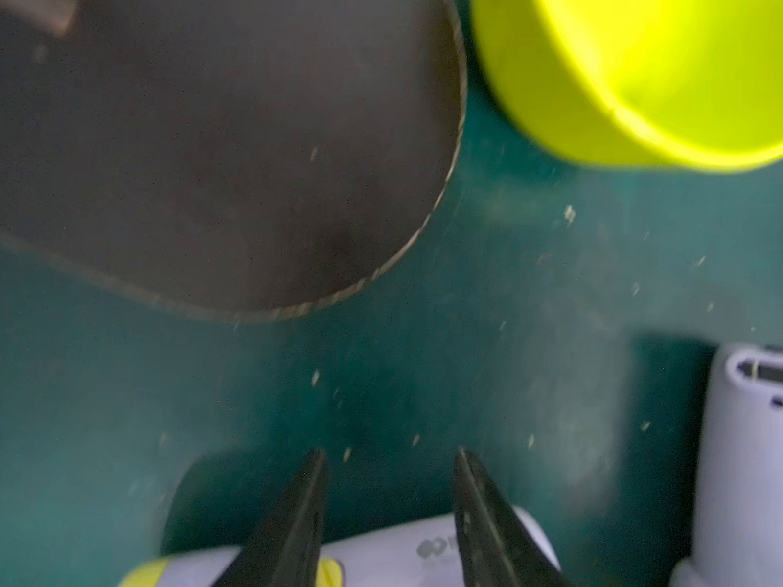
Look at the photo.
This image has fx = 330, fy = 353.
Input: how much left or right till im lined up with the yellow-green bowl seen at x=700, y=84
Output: right 0.100 m
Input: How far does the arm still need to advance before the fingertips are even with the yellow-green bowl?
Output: 0.059 m
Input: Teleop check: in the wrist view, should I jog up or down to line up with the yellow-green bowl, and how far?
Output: up 0.094 m
